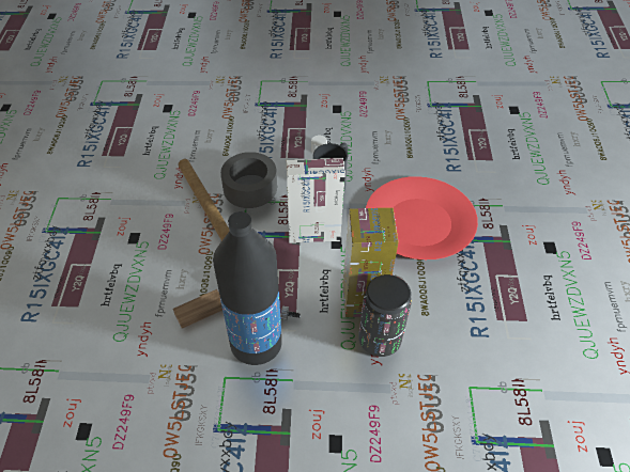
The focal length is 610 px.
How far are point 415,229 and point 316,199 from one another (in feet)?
0.731

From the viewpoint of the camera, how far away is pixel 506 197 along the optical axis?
1.233m

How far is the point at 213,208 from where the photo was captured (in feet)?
3.850

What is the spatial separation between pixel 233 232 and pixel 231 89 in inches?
30.06

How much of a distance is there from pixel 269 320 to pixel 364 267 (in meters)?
0.168

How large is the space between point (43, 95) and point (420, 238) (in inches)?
37.61

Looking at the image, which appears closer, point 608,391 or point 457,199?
point 608,391

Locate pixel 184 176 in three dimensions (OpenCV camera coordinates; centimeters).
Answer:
(-26.8, -12.2, 124.6)

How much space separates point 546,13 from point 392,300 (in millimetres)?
1104

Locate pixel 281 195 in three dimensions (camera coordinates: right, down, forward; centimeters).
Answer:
(-6.7, -8.0, 123.1)

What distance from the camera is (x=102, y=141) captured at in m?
1.334

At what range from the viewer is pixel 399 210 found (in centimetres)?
120.2

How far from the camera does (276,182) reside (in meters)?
1.221

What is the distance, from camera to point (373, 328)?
0.937m

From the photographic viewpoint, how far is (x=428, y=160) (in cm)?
129.7

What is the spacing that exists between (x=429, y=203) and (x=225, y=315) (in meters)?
0.505

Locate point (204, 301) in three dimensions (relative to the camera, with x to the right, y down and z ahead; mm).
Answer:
(-191, 114, 1043)

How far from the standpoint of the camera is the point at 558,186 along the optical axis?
125.2cm

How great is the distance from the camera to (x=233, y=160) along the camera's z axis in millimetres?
1226
